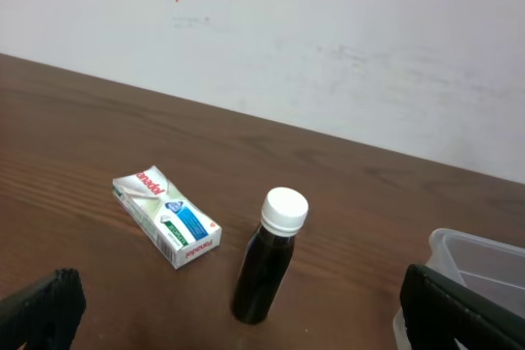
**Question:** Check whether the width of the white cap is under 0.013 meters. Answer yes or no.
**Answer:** No

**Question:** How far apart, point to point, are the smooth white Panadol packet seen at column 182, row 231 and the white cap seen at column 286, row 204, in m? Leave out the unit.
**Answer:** 0.112

